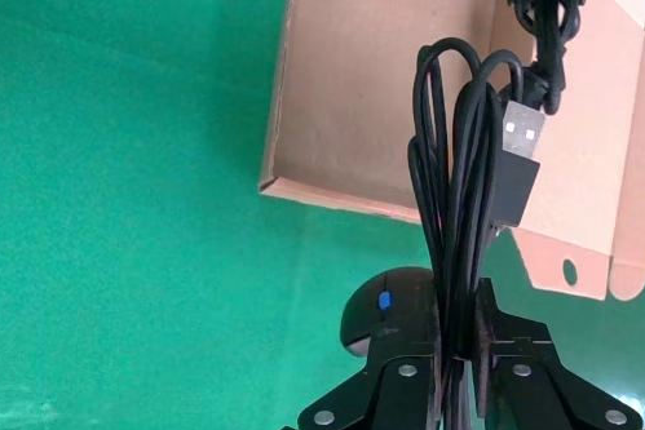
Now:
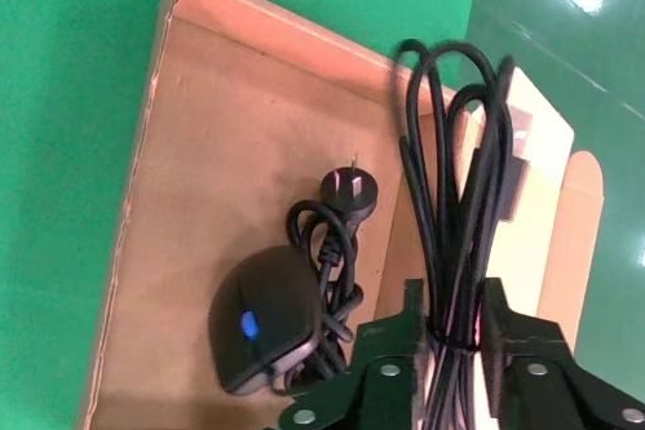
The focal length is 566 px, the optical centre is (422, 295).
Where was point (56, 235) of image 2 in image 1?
[237, 40]
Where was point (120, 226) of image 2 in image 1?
[279, 36]
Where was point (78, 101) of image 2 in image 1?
out of view
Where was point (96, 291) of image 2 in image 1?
[264, 84]
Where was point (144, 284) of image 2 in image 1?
[296, 82]
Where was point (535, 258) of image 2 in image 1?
[621, 94]
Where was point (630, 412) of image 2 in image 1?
on the gripper
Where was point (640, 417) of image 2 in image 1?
on the gripper
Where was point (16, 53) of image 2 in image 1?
out of view
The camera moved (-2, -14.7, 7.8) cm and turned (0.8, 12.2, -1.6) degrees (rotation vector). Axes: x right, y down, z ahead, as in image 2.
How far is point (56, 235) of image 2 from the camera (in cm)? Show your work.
Same point in image 1: (237, 40)
Lens distortion: small
With the camera's turn undone = (237, 40) rotated by (-0.8, -12.2, 1.6) degrees = (101, 18)
Disparity in y = 18 − 235 = -217 px
Pixels from centre = 18 − 295 = -277 px
Depth = (focal length × move down − pixels from centre × move ahead) ÷ disparity = (566 × (-14.7) − (-277) × 7.8) ÷ (-217) = (-8320.2 − (-2160.6)) ÷ (-217) = -6159.6 ÷ (-217) = 28.4 cm
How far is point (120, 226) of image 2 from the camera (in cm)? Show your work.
Same point in image 1: (279, 36)
Lens distortion: small
With the camera's turn undone = (279, 36) rotated by (-0.8, -12.2, 1.6) degrees = (151, 19)
Disparity in y = 19 − 226 = -207 px
Pixels from centre = 19 − 295 = -276 px
Depth = (focal length × move down − pixels from centre × move ahead) ÷ disparity = (566 × (-14.7) − (-276) × 7.8) ÷ (-207) = (-8320.2 − (-2152.8)) ÷ (-207) = -6167.4 ÷ (-207) = 29.8 cm
